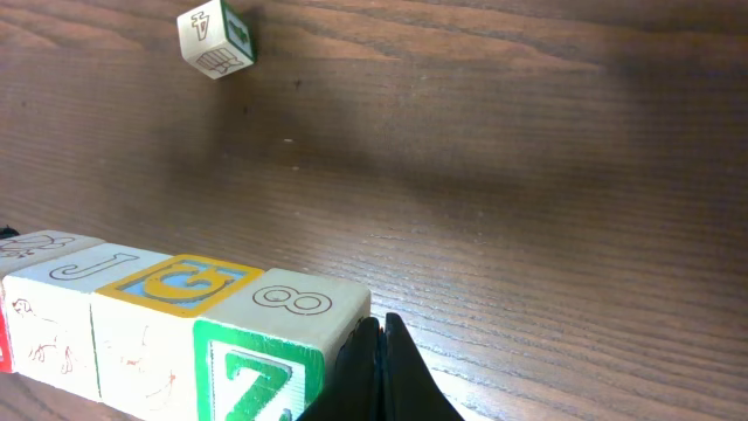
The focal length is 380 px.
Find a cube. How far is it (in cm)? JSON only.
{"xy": [214, 33], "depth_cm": 21.0}
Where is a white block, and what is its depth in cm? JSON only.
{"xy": [50, 288], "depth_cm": 9.4}
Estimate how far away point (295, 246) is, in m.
0.215
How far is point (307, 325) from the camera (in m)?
0.082
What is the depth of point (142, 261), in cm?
11.4
